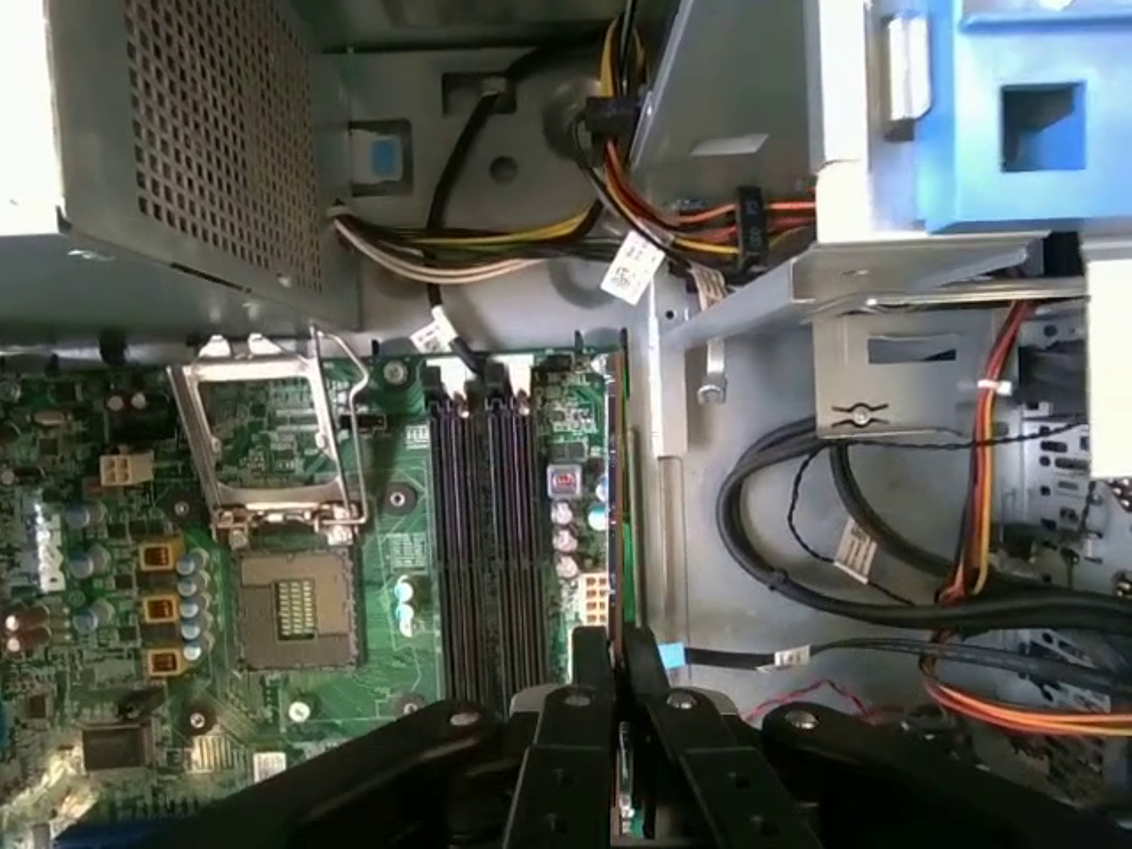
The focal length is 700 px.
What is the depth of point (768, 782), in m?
0.088
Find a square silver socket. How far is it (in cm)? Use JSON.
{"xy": [298, 605], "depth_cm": 24.1}
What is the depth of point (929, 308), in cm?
20.2
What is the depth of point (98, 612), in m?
0.238
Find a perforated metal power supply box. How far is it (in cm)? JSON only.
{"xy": [177, 142], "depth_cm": 12.8}
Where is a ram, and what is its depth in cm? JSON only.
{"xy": [618, 496], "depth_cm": 23.6}
